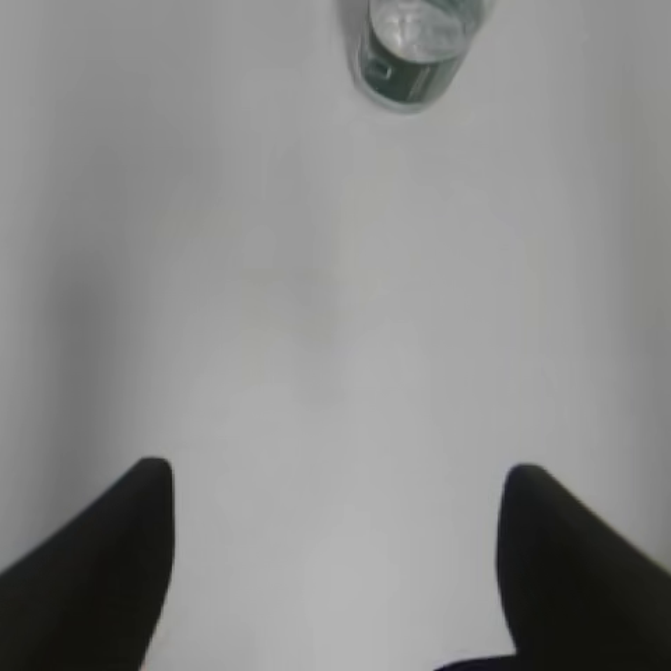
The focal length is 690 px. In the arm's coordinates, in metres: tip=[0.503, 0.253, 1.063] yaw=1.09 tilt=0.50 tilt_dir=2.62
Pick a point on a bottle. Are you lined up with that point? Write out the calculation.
Bottle: at (417, 41)
Where the gripper would land: (326, 429)
Offset right in the picture ≈ 0.045 m
Offset up in the picture ≈ 0.201 m
Picture right, in the arm's axes = (cos(yaw), sin(yaw)) = (cos(1.09), sin(1.09)) = (0.462, 0.887)
Picture up, in the arm's axes = (-sin(yaw), cos(yaw)) = (-0.887, 0.462)
Move = offset right × picture right + offset up × picture up = 0.045 × (0.462, 0.887) + 0.201 × (-0.887, 0.462) = (-0.157, 0.133) m
Target = tip + move = (0.503, 0.253) + (-0.157, 0.133) = (0.346, 0.386) m
Length of the move = √((-0.157)² + 0.133²) = 0.206 m
Lined up (within 0.02 m)? 0.206 ≥ 0.02, so no
